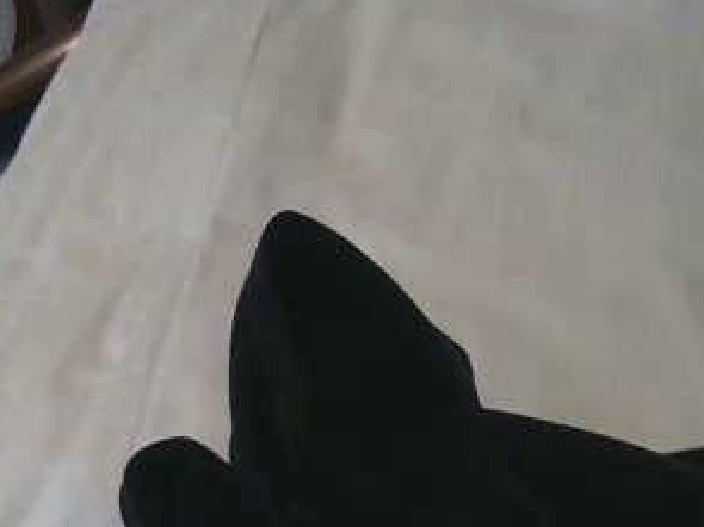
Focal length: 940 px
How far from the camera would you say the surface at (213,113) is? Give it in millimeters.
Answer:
It's 769 mm away.
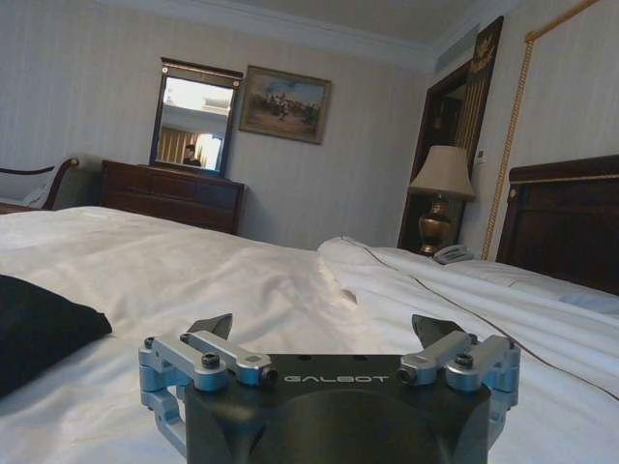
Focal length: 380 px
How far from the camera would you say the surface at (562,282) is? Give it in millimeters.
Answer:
It's 1487 mm away.
